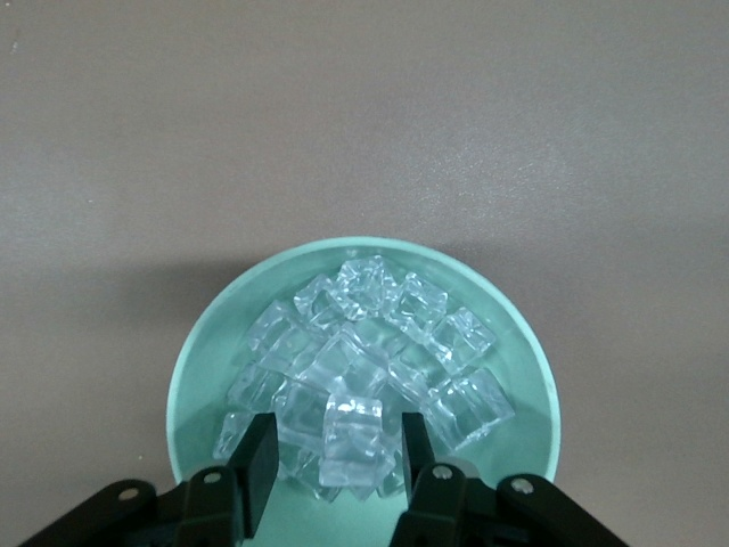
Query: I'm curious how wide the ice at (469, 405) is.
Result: 3.2 centimetres
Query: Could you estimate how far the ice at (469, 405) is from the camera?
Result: 17.4 centimetres
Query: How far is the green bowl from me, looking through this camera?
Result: 16.0 centimetres
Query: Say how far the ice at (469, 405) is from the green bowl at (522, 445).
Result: 2.4 centimetres
